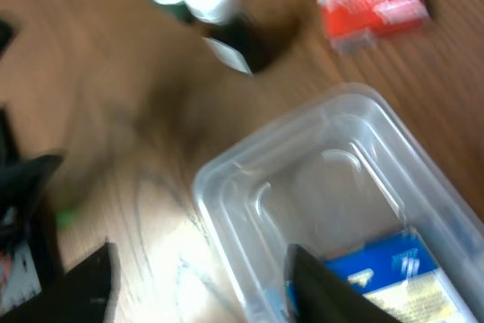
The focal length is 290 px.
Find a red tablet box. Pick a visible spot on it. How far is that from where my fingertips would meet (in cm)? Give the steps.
Where the fingertips would meet: at (201, 267), depth ≈ 9.5 cm
Red tablet box: at (360, 21), depth ≈ 24.3 cm
Forward = object depth − fingertip depth = 24.3 − 9.5 = 14.8 cm
Right of the fingertips ≈ 13.5 cm
Down from the fingertips ≈ -15.2 cm
Straight-line distance = √(forward² + right² + down²) = √(14.8² + 13.5² + (-15.2)²) = 25.1 cm
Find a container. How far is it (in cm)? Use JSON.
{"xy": [331, 180], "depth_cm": 26.5}
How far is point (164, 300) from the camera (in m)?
0.311
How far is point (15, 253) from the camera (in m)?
0.367
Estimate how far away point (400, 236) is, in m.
0.227
